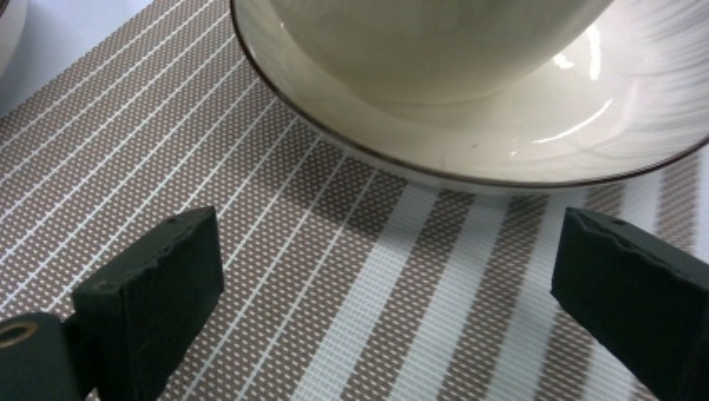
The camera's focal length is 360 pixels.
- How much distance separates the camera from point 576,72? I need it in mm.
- 141 millimeters
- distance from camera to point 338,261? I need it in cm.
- 11.3 centimeters
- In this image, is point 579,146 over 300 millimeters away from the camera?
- No
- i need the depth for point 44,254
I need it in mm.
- 114 millimeters
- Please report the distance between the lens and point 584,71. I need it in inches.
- 5.6 inches
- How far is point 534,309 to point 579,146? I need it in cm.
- 5.7 centimeters
